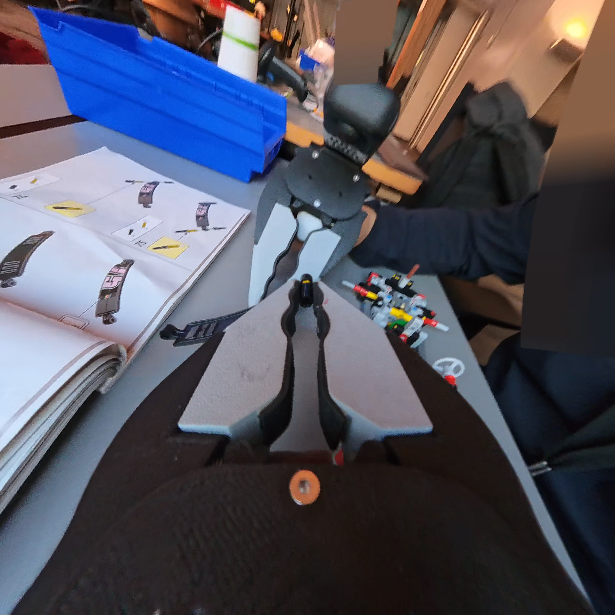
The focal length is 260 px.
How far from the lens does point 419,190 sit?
3.612ft

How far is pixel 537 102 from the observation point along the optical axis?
424.0cm

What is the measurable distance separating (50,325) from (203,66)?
55.9 cm

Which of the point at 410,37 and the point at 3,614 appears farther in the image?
the point at 410,37

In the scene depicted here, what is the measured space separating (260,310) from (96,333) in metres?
0.138

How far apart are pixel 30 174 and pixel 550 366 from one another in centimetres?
55.3

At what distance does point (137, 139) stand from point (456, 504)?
528 millimetres

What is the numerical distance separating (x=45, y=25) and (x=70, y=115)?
0.301 ft

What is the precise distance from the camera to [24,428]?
109mm

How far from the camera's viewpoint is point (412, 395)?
7.2 centimetres

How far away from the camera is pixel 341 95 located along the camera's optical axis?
144mm

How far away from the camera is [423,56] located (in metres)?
4.885

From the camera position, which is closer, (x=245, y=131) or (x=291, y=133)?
(x=245, y=131)

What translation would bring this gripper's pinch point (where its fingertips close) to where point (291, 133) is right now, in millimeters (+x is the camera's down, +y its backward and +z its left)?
(-344, -378, 32)

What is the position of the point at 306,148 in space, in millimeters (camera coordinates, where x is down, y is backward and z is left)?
(-137, -222, 1)

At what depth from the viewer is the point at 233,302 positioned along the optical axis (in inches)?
9.32

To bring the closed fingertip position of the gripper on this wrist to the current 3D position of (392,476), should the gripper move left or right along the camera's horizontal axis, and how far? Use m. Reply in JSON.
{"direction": "right", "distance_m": 0.017}

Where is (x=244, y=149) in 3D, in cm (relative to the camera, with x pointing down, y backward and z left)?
(-23.2, -37.7, 9.2)

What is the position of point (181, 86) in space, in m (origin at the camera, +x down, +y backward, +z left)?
(-0.284, -0.331, 0.162)

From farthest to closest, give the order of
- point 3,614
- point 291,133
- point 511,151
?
point 511,151
point 291,133
point 3,614

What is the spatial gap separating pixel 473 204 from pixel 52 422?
1.296m

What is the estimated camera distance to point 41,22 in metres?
0.302

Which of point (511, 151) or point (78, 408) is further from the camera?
point (511, 151)

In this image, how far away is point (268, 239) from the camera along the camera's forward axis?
0.721ft

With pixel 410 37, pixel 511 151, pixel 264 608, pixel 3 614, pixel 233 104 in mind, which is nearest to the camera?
pixel 264 608

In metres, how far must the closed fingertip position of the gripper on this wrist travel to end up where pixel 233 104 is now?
0.328

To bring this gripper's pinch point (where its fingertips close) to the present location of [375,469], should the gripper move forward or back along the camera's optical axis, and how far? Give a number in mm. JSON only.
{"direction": "back", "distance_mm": 100}
